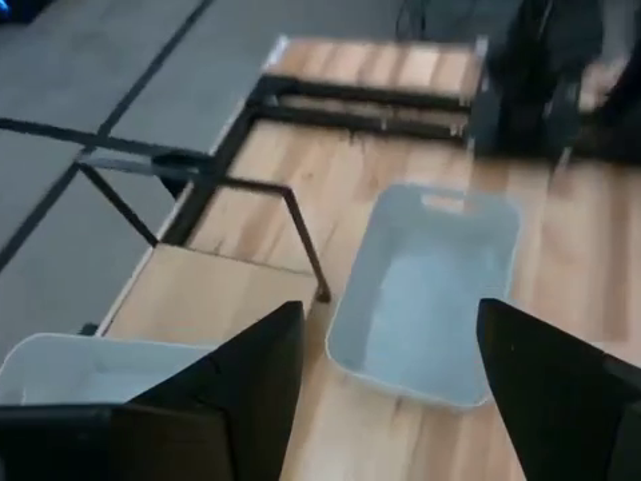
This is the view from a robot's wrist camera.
1. is point column 617, row 114 further away than 1000 mm from cam
No.
2. What's the additional depth of point column 229, row 34 compared with point column 326, row 329? Tell me briefly.
Roughly 1952 mm.
3. Under 1000 mm from the camera, point column 52, row 96?
No.
4. Between point column 617, row 270 and point column 151, row 416, which is nearer the lens? Answer in a sentence.
It's point column 151, row 416.
5. Straight-line distance, point column 326, row 329 to point column 151, row 416? Tell me briefly.
Roughly 416 mm.
6. Estimate the distance between the camera and point column 40, row 147. Tell me briefly.
Maybe 2142 mm.
7. Estimate the distance that separates point column 617, row 270 and point column 617, row 114. Tell me briefly.
Straight line: 200 mm.
8. distance from point column 40, row 147 to point column 52, row 96? Tell me briefly.
roughly 413 mm
